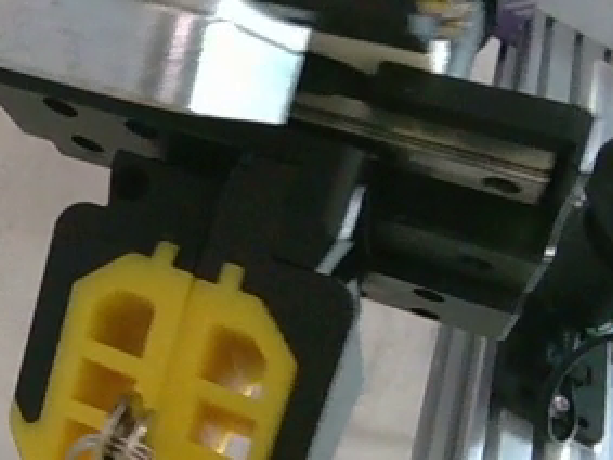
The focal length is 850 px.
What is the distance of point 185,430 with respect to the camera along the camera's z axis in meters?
0.131

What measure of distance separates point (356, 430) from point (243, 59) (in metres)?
0.393

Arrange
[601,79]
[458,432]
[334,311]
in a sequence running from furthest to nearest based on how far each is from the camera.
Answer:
1. [601,79]
2. [458,432]
3. [334,311]

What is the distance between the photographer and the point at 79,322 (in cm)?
13.5

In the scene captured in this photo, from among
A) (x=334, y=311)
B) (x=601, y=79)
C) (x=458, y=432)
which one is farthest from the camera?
(x=601, y=79)

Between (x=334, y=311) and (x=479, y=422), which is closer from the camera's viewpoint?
(x=334, y=311)

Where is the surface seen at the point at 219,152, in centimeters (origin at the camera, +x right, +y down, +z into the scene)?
(-1.4, -1.2, 13.7)

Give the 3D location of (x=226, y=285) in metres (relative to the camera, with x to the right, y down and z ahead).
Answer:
(-0.013, 0.008, 0.130)

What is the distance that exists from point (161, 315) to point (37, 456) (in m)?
0.033

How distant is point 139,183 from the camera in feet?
0.470

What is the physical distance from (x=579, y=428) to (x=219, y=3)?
491 mm

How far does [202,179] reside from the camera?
138mm

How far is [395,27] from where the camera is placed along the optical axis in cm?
8.7

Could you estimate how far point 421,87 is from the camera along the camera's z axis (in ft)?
0.441

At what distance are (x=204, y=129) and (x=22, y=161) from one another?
0.354m

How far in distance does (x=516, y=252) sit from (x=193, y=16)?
8.9 centimetres

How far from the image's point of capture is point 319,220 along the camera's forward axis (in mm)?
129

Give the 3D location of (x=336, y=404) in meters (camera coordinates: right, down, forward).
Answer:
(0.004, 0.027, 0.132)

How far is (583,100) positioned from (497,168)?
2.080ft

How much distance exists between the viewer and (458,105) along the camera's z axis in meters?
0.134

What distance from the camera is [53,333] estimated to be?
0.136m

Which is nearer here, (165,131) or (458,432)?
(165,131)
